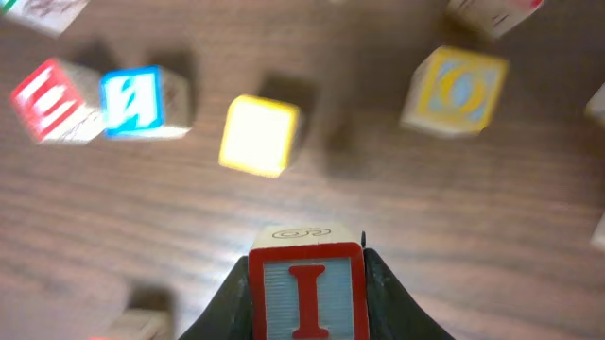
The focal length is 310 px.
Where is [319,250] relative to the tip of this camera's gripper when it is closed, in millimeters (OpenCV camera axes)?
(6, -13, -12)

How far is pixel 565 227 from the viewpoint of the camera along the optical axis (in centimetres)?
15.2

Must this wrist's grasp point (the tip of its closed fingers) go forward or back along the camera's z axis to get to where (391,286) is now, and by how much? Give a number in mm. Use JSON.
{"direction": "back", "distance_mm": 24}

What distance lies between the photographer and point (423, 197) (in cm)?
16.0

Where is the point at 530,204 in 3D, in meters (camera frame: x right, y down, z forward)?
(0.117, 0.018, 0.153)

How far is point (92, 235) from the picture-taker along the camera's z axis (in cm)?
18.6

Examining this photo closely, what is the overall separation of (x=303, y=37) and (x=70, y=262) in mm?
196

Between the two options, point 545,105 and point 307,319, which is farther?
point 545,105

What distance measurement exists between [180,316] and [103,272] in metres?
0.055

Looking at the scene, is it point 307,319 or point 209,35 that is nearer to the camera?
point 307,319

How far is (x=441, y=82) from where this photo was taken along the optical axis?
0.416 feet

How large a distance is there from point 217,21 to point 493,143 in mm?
160

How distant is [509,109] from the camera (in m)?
0.152

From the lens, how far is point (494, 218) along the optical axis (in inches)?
6.14

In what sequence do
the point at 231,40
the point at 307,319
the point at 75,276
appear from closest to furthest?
the point at 307,319 → the point at 231,40 → the point at 75,276

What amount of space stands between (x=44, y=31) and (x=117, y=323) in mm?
181

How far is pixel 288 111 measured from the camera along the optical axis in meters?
0.136

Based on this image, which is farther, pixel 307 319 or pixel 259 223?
pixel 259 223

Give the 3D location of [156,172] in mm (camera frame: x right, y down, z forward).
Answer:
(-84, 2, 178)

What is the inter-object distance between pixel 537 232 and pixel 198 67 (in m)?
0.199

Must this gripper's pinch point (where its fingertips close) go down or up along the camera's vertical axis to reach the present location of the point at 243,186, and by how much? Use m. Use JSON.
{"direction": "up", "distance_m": 0.025}

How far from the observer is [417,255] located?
16.2 cm

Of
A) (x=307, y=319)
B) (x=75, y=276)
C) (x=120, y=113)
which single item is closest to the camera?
(x=307, y=319)

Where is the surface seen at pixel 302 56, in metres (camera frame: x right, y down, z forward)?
(0.002, -0.060, 0.164)

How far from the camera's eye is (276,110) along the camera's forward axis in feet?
0.447

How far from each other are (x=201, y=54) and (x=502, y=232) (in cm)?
18.7

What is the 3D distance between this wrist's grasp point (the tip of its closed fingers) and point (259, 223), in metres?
0.081
